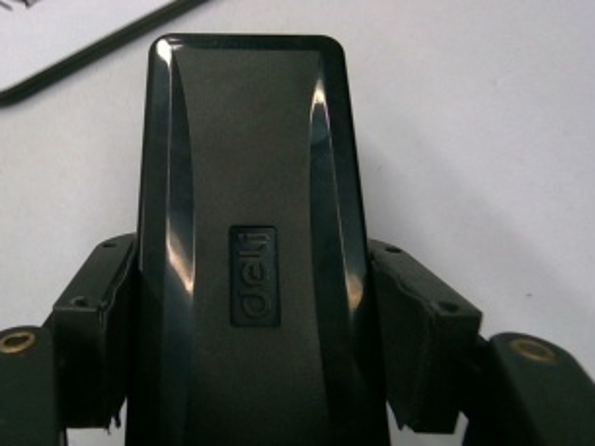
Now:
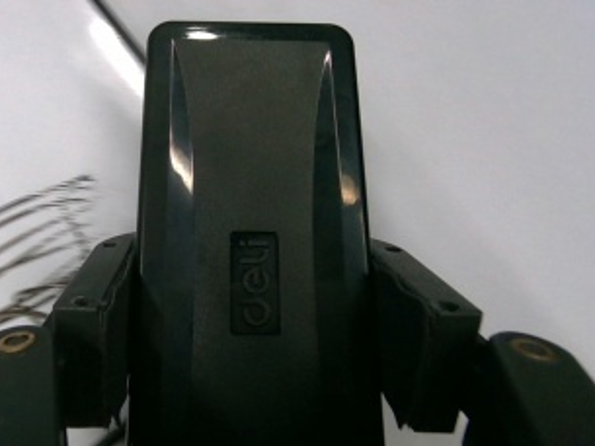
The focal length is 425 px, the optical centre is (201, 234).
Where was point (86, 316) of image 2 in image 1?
on the gripper
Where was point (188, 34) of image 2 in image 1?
moved
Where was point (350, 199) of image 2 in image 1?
moved
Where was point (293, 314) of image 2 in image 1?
moved
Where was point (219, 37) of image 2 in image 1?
moved
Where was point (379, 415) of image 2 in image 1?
on the gripper
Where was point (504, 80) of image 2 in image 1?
out of view
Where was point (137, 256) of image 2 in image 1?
on the gripper
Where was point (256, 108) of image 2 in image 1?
moved
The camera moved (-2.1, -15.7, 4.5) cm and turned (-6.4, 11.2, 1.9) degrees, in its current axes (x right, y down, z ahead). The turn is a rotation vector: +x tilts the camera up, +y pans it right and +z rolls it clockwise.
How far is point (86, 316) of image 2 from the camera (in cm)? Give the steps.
Same point in image 1: it moves with the camera, so can't triangulate
Depth by eye ≈ 6.3 cm
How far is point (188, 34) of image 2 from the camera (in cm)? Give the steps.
Same point in image 1: it moved, so can't triangulate
Depth by eye ≈ 8.7 cm
